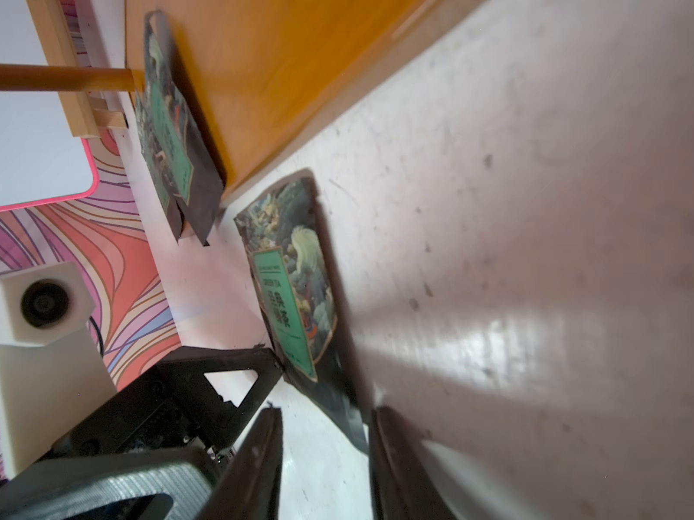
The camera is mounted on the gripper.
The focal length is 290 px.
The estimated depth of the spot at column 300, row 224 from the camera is 0.097 metres.
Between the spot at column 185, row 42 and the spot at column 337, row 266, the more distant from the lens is the spot at column 185, row 42.
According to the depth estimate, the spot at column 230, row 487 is 0.062 metres from the camera.
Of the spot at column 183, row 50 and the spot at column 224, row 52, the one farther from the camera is the spot at column 183, row 50.
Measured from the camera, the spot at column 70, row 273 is 0.137 metres away.
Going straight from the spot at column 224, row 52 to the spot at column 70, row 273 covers 0.127 metres.
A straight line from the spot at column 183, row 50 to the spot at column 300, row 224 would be 0.093 metres long.
